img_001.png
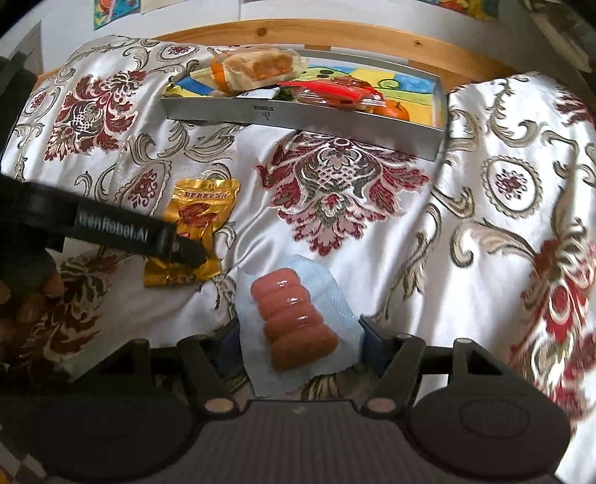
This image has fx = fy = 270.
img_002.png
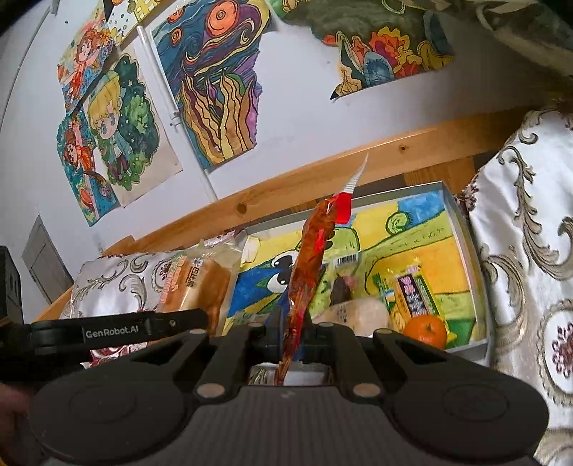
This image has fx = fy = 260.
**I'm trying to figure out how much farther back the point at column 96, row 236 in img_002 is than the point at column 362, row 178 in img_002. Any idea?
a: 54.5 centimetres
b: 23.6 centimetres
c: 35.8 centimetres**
c

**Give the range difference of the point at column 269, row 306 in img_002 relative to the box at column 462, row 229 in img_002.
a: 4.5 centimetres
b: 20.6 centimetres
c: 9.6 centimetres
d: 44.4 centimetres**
c

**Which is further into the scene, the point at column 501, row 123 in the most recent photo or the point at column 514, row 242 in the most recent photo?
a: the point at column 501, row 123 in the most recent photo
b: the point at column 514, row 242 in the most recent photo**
a

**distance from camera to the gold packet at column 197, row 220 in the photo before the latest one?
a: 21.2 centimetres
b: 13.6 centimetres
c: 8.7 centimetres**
a

